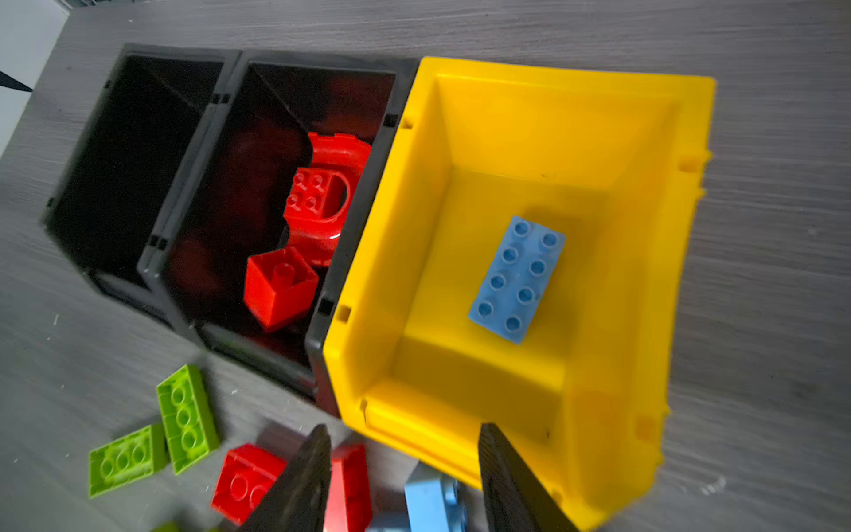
(1) Tapping the yellow container at (574, 150) on its right edge sends it which way, away from the centre or toward the centre of the image?
a: away from the centre b: toward the centre
Solution: b
(2) Reading the camera's view from left to right, is the gripper reached before the studs-up blue brick at (518, 275)?
a: no b: yes
Solution: b
(3) Ranking the objects by how close they appear to the image's bottom edge, closest first, does the blue lego at (435, 508) rank above the studs-up blue brick at (518, 275)?
a: yes b: no
Solution: a
(4) Which side of centre, left or right, is the only one the part of the yellow container at (574, 150) is present in?
a: left b: right
Solution: b
